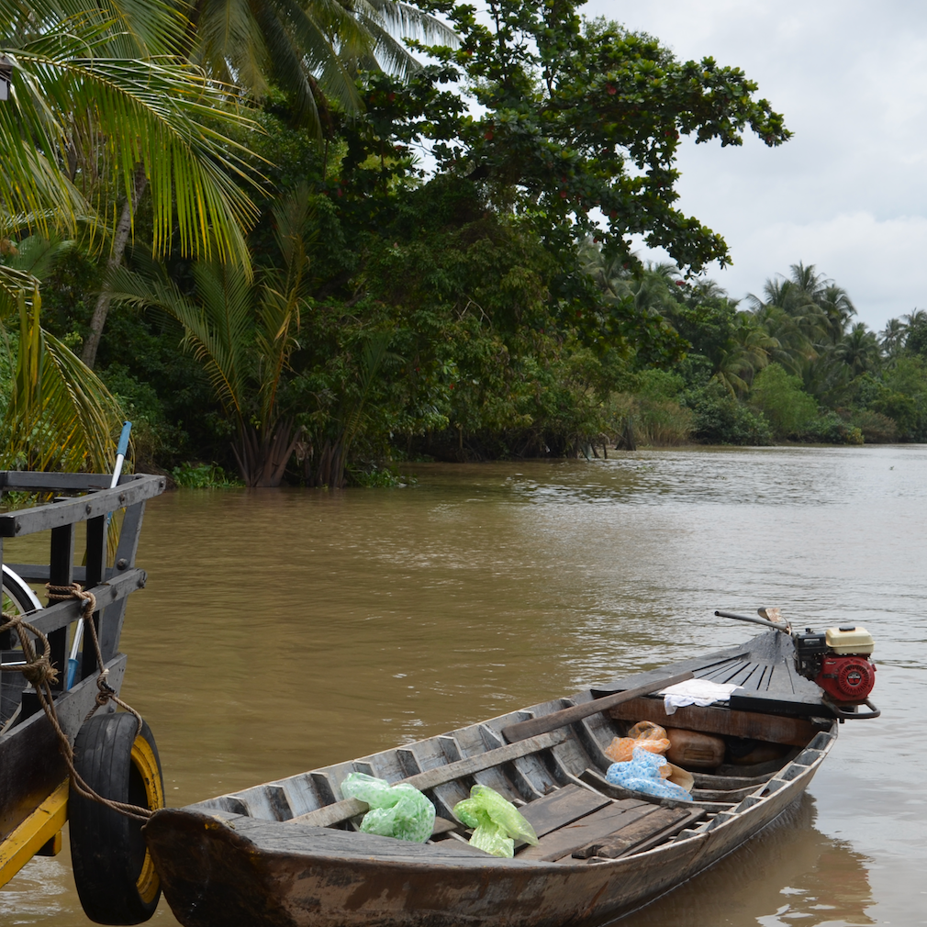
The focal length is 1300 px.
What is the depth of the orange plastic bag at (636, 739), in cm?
659.8
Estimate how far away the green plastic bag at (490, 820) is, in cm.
515.6
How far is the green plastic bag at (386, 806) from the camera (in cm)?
481.6
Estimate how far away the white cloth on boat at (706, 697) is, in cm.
674.2
